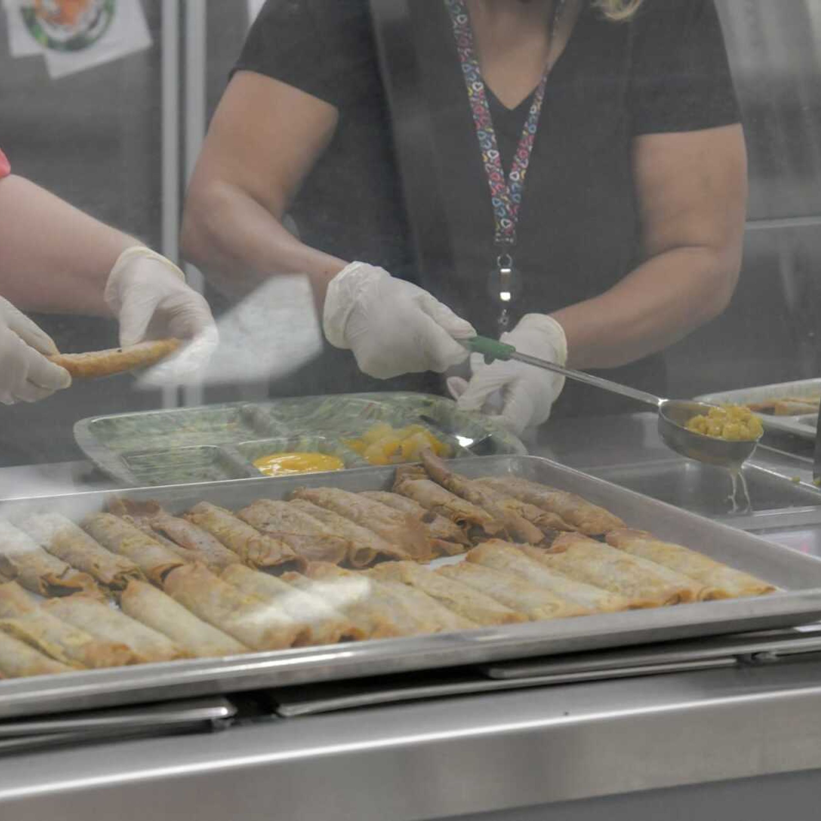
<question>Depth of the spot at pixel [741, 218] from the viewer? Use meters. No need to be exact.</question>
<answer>1.6 m</answer>
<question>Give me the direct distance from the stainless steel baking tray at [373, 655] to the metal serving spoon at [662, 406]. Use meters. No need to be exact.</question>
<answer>0.5 m</answer>
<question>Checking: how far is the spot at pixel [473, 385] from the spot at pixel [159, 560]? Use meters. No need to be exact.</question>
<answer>0.3 m</answer>
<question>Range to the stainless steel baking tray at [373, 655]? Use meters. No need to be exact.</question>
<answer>1.2 m</answer>
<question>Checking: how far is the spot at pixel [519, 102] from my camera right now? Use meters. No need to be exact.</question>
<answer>1.6 m</answer>
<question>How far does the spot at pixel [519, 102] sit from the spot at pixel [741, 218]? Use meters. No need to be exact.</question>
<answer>0.2 m</answer>
